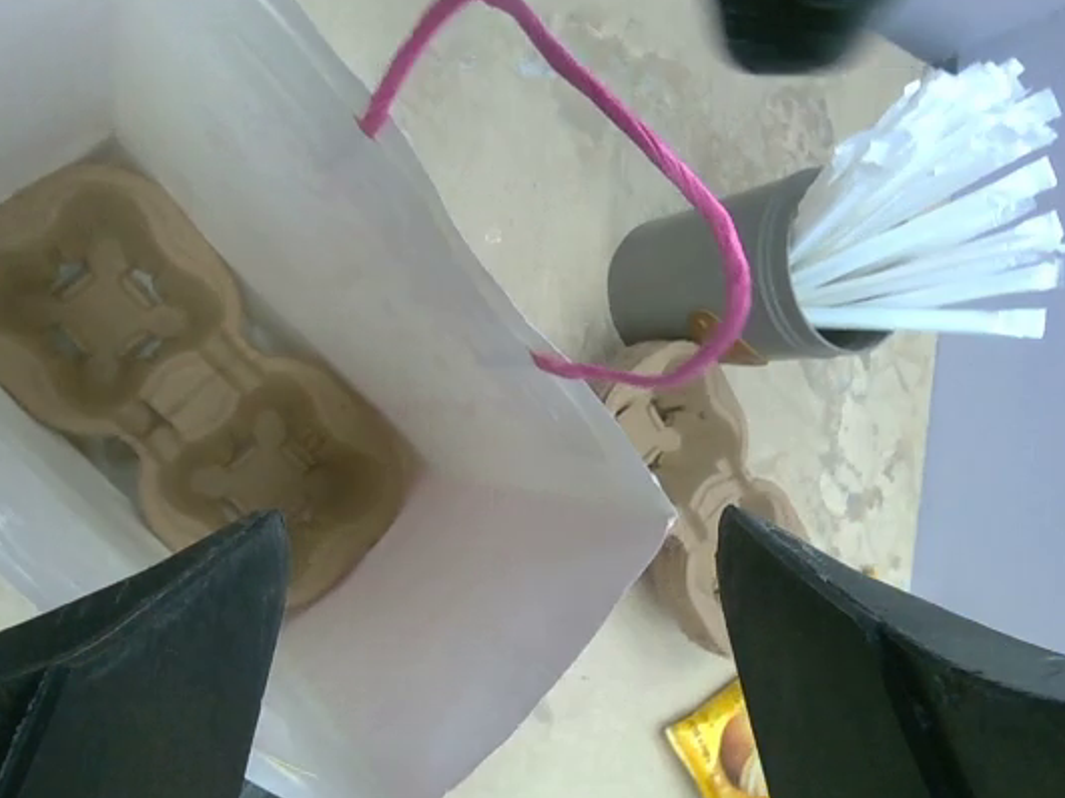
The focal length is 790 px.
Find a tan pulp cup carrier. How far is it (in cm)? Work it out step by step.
Position in the image: (173, 379)
Edge pixels: (0, 205), (354, 568)
Size in the image = sqrt((354 - 0)^2 + (568 - 205)^2) = 507 px
True size ≈ 21.8 cm
Depth = focal length * true size / size in the image = 790 * 21.8 / 507 = 34.0 cm
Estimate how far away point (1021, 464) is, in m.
0.64
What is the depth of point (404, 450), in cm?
38.8
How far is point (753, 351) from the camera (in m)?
0.46
